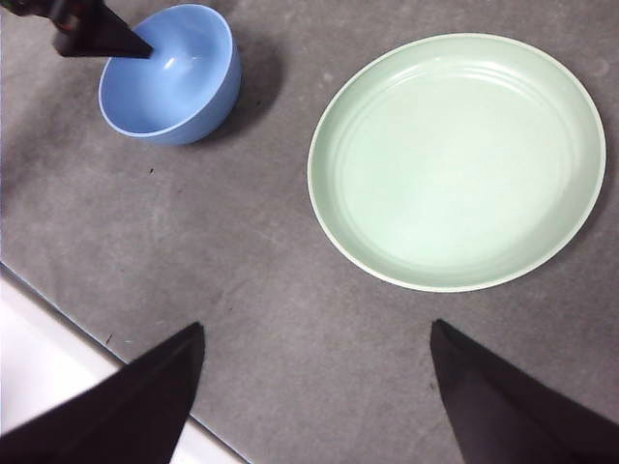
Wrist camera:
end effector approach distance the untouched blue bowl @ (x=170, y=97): 34.3 centimeters
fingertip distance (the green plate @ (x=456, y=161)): 24.4 centimeters
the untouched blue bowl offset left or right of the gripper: 14.4 centimeters to the left
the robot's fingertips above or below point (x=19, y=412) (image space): above
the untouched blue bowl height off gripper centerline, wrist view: 3.9 centimeters up
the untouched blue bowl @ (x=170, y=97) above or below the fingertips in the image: above
